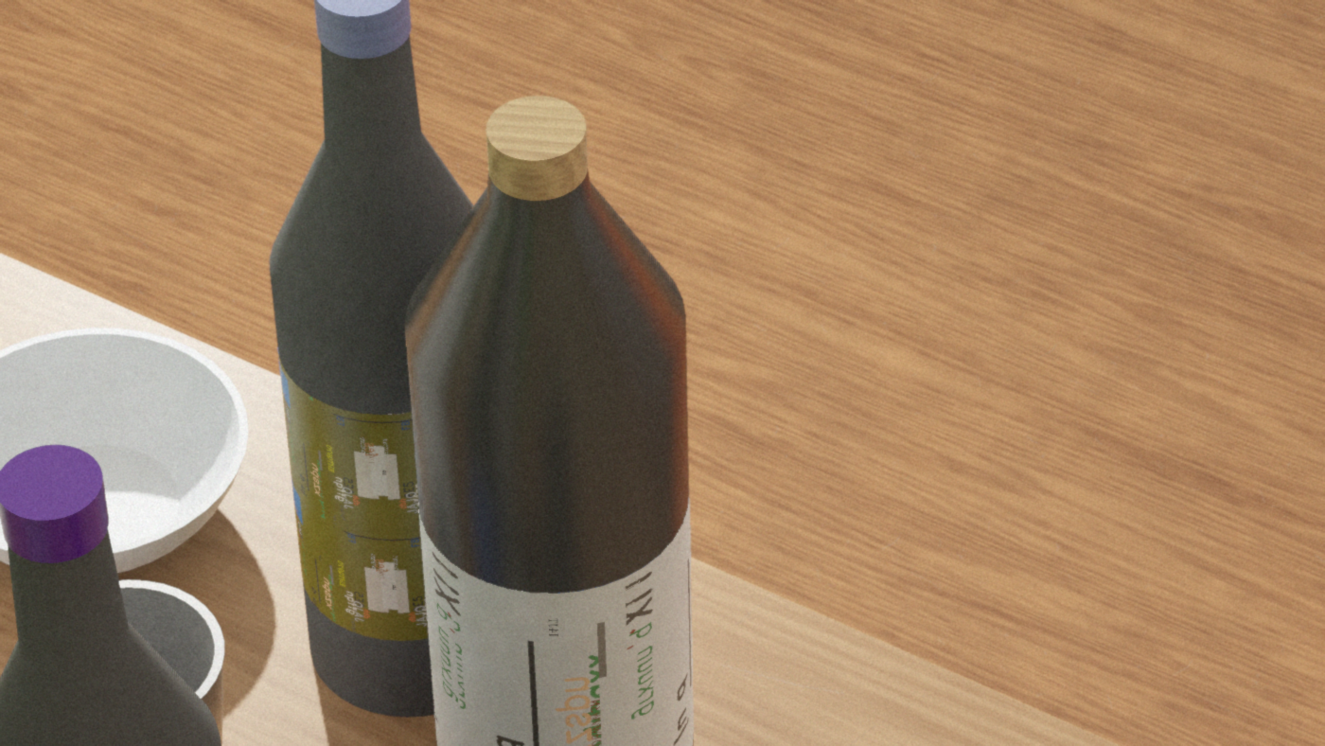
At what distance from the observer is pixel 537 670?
1.404 m

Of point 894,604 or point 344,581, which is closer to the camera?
point 344,581

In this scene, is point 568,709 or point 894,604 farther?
point 894,604

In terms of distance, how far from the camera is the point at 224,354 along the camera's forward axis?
1689 mm

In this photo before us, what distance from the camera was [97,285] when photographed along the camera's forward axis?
9.706 ft

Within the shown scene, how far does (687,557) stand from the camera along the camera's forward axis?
1418 mm

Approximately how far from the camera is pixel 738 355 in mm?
2897

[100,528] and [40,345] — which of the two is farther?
[40,345]

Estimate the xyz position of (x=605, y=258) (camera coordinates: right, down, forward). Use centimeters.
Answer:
(-1.7, -3.5, 132.1)

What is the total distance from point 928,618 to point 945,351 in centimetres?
24.5

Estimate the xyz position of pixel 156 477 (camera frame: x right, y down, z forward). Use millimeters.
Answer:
(-190, 39, 1634)

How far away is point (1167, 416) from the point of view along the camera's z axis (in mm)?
2848

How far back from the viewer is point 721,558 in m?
2.761

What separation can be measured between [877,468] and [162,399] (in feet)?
4.001

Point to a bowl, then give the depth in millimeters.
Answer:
(132, 426), 1647 millimeters

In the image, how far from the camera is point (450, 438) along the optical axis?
1348mm

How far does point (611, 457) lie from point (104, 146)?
1771 mm

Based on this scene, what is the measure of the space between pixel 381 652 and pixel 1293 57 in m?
1.710
